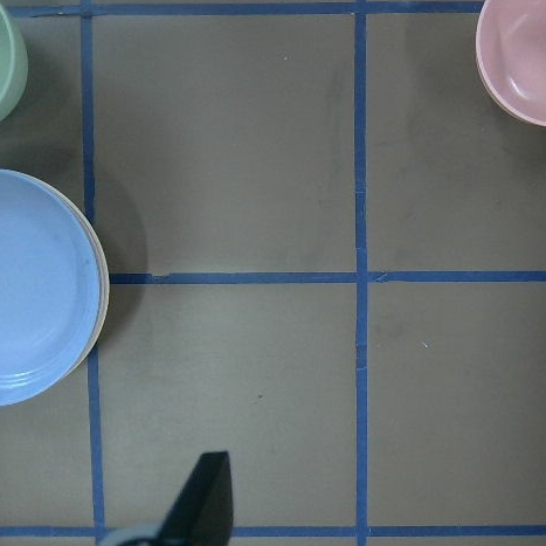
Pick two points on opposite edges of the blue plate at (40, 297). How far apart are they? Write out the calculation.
Actual span ≈ 17.9 cm
Opposite edges: (40, 182), (40, 392)
Apparent span = 392 − 182 = 210 px
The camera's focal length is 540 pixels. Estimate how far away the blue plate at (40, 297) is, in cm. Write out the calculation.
Depth = focal length × actual span ÷ apparent span = 540 × 17.9 ÷ 210 = 46.0 cm
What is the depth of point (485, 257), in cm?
49.3
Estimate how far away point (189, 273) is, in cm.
49.5
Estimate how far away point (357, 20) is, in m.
0.484
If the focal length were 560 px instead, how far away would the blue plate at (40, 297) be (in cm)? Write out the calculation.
Depth = focal length × actual span ÷ apparent span = 560 × 17.9 ÷ 210 = 47.7 cm
